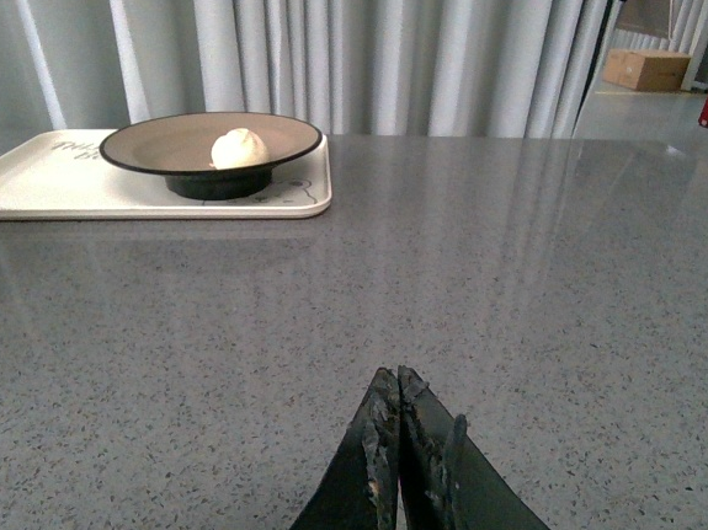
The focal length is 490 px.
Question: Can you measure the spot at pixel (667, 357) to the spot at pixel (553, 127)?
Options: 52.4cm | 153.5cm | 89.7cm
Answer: 52.4cm

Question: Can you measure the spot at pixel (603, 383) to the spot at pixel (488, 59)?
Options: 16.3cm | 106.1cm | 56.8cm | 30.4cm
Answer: 56.8cm

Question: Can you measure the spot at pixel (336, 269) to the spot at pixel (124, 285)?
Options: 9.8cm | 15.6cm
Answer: 15.6cm

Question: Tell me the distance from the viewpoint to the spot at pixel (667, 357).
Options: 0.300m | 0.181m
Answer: 0.300m

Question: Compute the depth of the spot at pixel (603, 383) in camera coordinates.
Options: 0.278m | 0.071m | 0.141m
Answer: 0.278m

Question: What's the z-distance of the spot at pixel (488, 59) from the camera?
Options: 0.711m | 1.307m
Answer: 0.711m

